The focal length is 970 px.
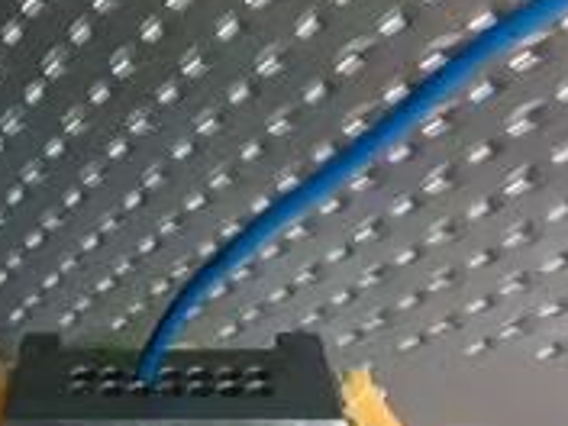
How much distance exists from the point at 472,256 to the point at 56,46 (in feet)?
0.447

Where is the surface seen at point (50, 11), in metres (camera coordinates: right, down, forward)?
(-0.063, -0.054, 0.259)

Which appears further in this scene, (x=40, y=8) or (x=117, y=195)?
(x=117, y=195)

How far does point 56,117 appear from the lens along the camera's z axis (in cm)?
28.4

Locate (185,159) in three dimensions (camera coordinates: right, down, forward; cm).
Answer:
(-2.9, -1.6, 28.9)

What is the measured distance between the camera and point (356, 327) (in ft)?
1.078

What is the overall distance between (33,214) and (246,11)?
10.9 centimetres

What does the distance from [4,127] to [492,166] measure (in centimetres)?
14.2

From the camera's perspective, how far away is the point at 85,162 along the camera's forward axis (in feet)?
0.970

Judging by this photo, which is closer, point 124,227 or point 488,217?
point 488,217

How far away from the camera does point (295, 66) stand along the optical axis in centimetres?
26.2

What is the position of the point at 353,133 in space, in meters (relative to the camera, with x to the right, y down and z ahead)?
(0.019, -0.021, 0.272)

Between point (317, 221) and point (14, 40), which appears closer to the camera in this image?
point (14, 40)

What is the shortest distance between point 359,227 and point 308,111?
45 mm

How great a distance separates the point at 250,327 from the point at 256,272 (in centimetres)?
2.7

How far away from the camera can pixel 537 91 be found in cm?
25.5

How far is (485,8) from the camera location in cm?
24.1

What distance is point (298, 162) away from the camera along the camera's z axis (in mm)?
283

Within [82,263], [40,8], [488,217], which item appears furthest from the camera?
[82,263]

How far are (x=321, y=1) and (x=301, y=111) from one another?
0.036m

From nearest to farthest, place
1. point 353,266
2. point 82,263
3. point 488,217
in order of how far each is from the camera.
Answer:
point 488,217
point 353,266
point 82,263

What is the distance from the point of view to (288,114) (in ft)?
0.902

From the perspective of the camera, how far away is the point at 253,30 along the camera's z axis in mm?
255
